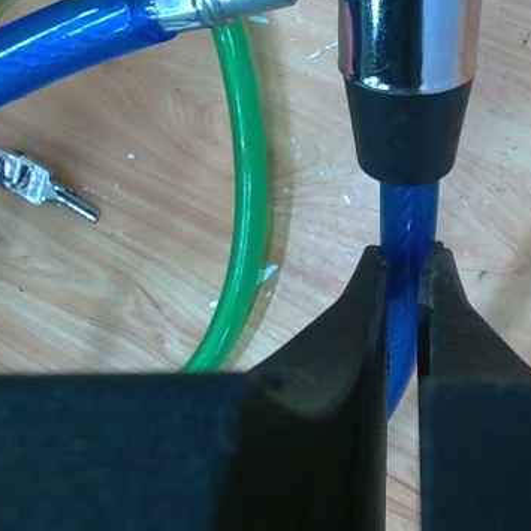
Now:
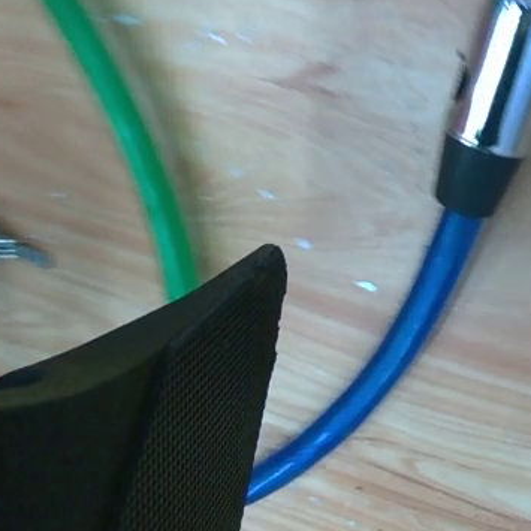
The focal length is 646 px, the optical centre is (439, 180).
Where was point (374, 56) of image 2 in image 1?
[481, 103]
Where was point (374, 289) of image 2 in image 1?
hidden
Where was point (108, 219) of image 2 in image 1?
[176, 188]
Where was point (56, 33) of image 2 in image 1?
hidden
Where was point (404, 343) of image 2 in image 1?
hidden
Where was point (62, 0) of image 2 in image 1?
out of view
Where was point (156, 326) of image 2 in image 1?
on the gripper
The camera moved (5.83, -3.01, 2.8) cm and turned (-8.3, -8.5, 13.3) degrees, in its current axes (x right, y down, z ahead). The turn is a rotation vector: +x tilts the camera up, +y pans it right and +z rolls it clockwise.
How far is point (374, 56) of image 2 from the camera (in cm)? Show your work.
Same point in image 1: (481, 103)
Lens distortion: small
With the camera's turn undone = (481, 103) rotated by (8.3, 8.5, -13.3) degrees = (550, -16)
Parallax in x = 550 - 374 = 176 px
Pixels from centre = 550 - 439 = 111 px
Depth = (focal length * move right - pixels from centre * move ahead) / parallax = (646 * 5.83 - 111 * 2.8) / 176 = (3766.18 - 310.8) / 176 = 3455.38 / 176 = 19.6 cm
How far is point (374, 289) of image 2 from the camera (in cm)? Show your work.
Same point in image 1: hidden, so can't triangulate
Depth by eye ≈ 21.6 cm
